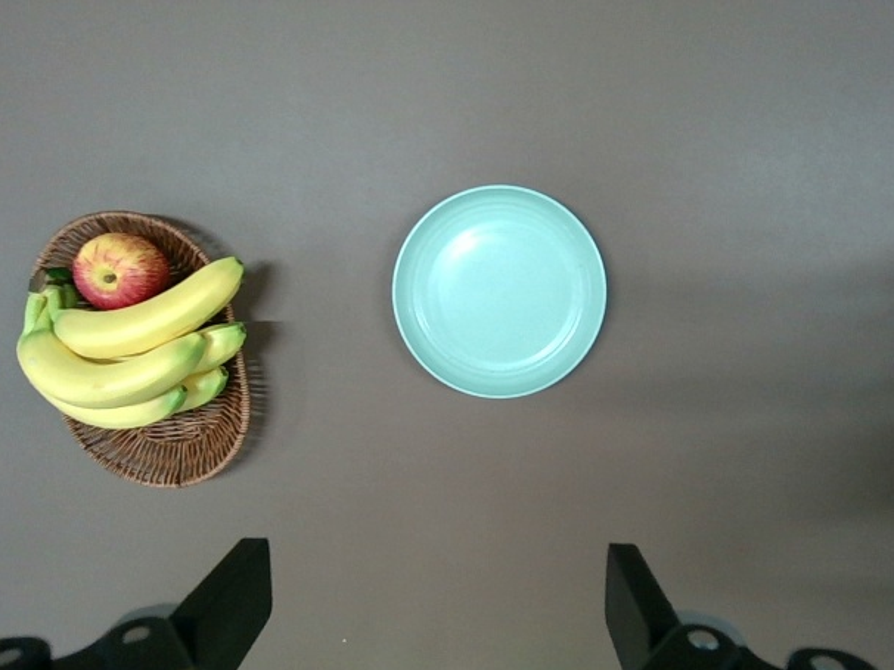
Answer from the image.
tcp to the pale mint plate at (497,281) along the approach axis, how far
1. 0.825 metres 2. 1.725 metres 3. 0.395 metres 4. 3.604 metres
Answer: 3
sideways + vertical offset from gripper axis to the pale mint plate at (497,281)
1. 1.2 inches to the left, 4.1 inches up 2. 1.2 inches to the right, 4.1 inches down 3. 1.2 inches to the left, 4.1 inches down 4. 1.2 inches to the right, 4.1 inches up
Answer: 4
